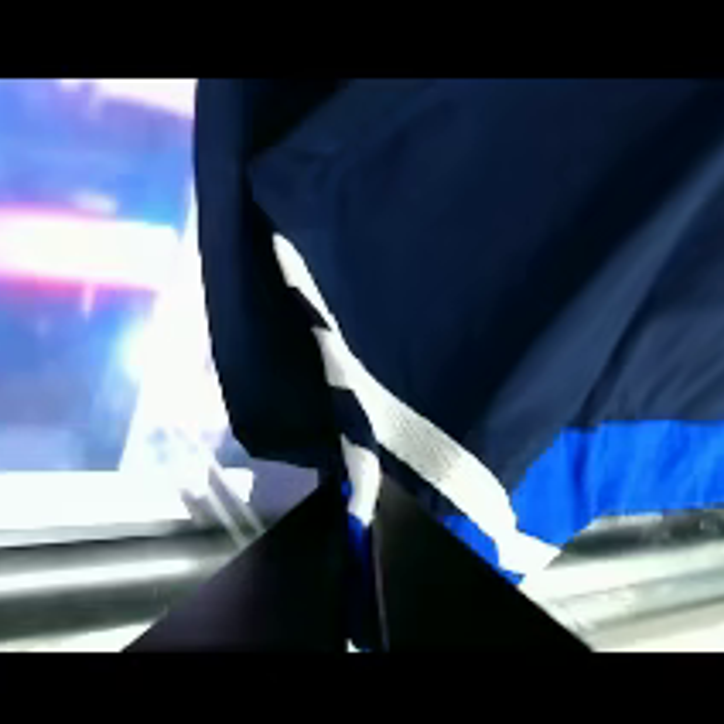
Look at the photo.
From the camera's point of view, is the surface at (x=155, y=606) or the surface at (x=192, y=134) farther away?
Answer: the surface at (x=155, y=606)
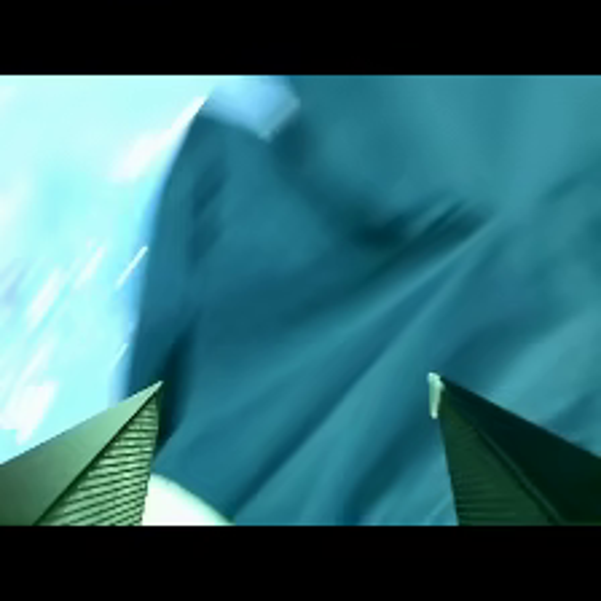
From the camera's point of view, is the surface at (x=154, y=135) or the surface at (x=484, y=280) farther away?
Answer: the surface at (x=484, y=280)
